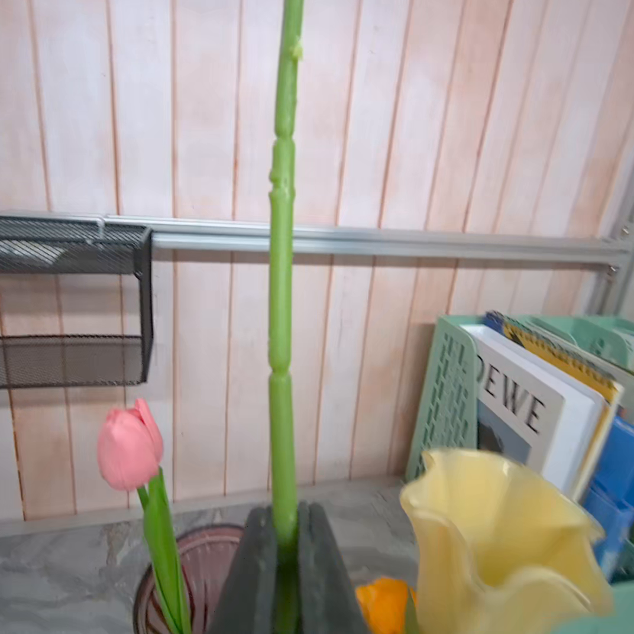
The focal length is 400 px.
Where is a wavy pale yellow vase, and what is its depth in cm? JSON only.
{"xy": [494, 526], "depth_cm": 36.3}
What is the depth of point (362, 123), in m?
0.517
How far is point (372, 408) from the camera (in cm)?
64.8
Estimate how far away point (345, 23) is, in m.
0.476
